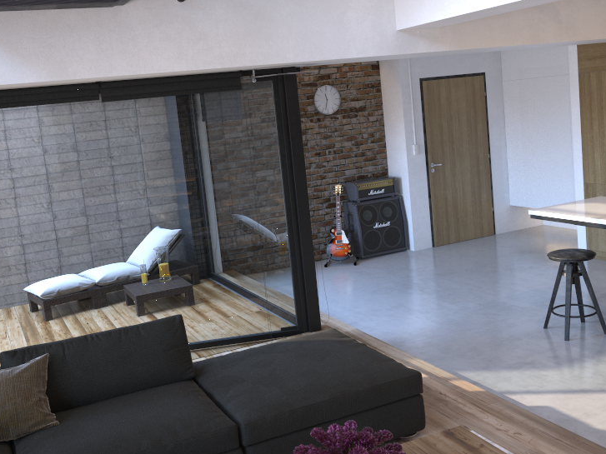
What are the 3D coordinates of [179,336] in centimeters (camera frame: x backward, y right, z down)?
(-405, -67, 59)

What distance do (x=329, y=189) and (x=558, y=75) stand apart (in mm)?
3038

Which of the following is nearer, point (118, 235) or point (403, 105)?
point (118, 235)

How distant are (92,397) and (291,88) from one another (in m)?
2.74

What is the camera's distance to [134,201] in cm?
550

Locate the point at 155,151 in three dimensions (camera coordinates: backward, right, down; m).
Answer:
(-5.46, -1.10, -0.56)

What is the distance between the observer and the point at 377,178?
365 inches

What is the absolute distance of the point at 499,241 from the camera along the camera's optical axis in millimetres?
9324

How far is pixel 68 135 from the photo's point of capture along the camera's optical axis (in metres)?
5.35

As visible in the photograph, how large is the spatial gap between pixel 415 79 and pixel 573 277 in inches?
158

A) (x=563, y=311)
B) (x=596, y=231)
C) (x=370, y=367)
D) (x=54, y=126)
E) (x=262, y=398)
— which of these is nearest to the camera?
(x=262, y=398)

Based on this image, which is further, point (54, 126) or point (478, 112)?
point (478, 112)

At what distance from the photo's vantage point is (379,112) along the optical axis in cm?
939

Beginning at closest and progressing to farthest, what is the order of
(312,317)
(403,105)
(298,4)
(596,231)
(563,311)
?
1. (298,4)
2. (312,317)
3. (563,311)
4. (596,231)
5. (403,105)

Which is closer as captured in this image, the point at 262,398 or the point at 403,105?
the point at 262,398

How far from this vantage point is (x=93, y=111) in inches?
211

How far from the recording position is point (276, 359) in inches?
163

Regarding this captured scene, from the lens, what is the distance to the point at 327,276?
8438mm

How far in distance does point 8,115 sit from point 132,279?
1487 mm

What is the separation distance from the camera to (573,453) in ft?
11.7

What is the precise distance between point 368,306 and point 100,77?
3586mm

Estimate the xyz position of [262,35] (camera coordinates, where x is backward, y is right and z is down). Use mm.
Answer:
(-4826, -269, -1262)

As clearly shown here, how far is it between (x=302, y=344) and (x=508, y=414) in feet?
4.08
